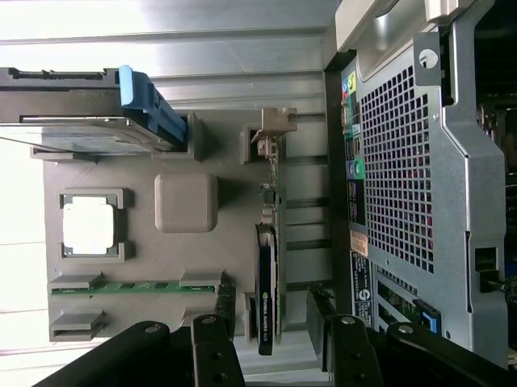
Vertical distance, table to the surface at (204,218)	14.1 centimetres.
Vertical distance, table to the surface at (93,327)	1.6 centimetres.
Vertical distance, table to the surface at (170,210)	14.1 centimetres.
